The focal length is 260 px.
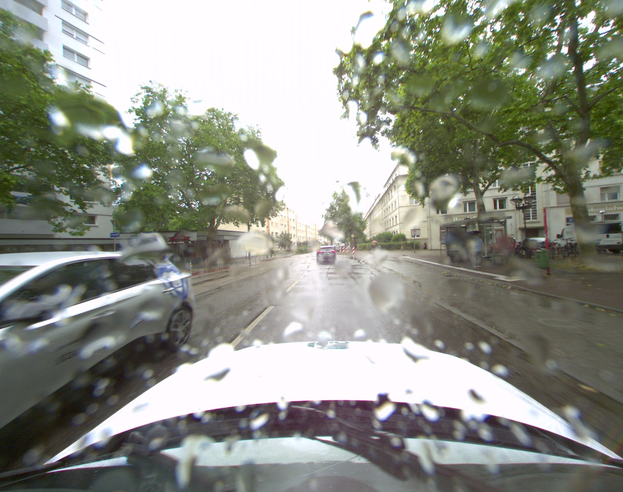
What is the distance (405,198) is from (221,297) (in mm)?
44344

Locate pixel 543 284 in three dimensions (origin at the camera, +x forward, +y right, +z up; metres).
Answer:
(7.42, 7.05, -1.16)

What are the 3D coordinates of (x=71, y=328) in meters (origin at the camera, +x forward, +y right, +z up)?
(2.40, -2.12, -0.72)

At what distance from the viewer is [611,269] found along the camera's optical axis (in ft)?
29.2

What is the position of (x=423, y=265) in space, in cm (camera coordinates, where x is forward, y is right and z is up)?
(1595, 718, -121)

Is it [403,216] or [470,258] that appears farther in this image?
[403,216]

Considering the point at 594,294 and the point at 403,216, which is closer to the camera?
the point at 594,294

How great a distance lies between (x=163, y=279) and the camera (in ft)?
12.7

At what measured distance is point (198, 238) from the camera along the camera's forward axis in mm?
34065

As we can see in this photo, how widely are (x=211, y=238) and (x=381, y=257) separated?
66.9 ft

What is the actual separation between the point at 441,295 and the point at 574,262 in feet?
25.7

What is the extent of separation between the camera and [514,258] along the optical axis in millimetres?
15978

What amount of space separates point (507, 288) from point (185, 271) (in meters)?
9.21

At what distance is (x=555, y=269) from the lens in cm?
990

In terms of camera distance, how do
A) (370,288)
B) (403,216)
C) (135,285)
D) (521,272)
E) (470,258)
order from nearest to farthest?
1. (135,285)
2. (370,288)
3. (521,272)
4. (470,258)
5. (403,216)

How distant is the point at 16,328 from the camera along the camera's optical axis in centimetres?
204

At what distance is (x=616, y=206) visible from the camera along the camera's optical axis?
88.4ft

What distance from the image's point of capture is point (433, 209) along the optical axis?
3557cm

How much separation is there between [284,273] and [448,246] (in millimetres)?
10447

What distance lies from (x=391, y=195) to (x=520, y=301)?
2039 inches

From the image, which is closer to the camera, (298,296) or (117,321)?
(117,321)

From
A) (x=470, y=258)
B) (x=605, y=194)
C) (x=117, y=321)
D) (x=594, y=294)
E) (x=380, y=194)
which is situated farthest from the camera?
(x=380, y=194)

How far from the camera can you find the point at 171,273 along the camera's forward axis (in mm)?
4126
